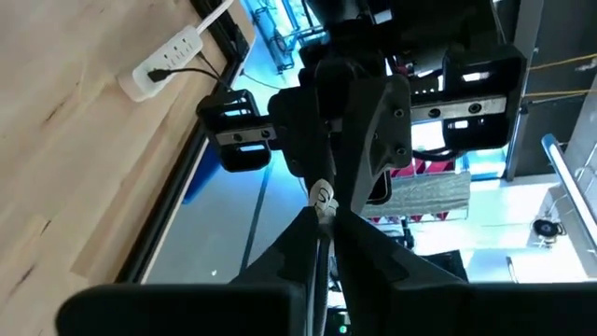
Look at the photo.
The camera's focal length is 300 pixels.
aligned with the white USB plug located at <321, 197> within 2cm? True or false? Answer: true
